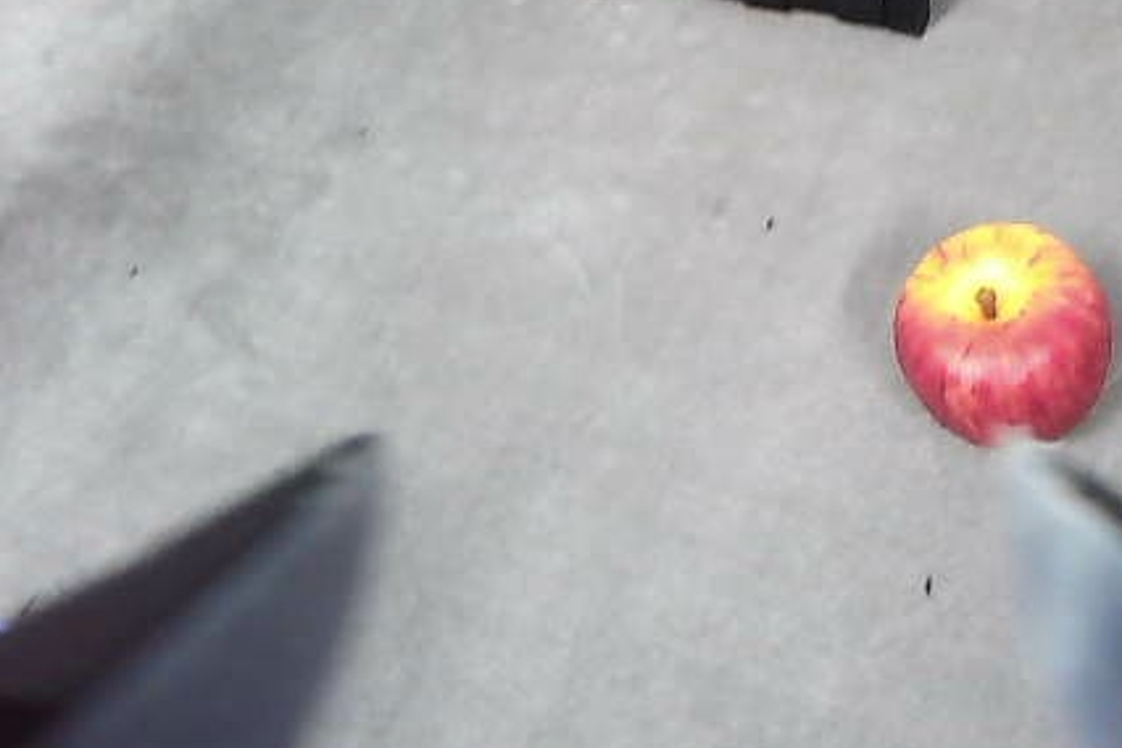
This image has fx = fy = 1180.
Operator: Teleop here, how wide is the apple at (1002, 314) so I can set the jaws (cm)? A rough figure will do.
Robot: The apple at (1002, 314) is approximately 7 centimetres in width.
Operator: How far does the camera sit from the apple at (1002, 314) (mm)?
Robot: The apple at (1002, 314) lies at roughly 387 millimetres from the camera.
